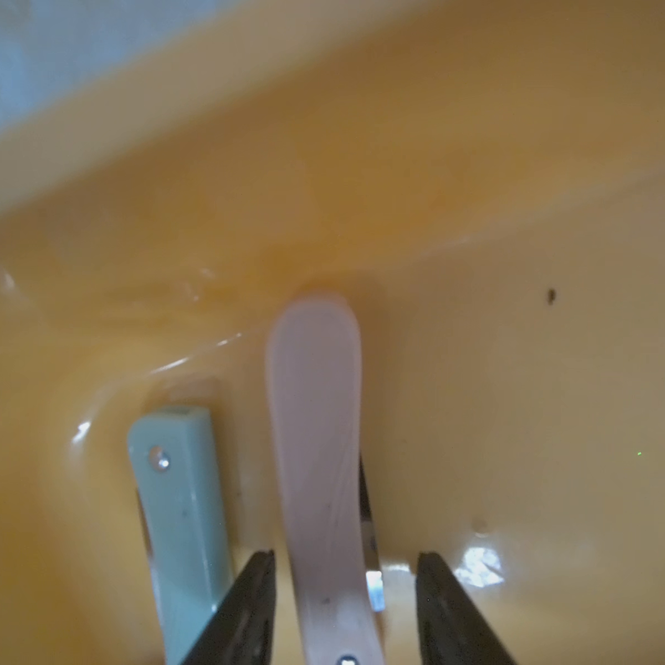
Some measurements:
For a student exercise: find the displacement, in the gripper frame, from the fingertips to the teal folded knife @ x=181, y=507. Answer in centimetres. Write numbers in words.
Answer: left by four centimetres, up by one centimetre and forward by zero centimetres
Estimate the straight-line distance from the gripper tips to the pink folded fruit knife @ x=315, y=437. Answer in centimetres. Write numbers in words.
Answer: three centimetres
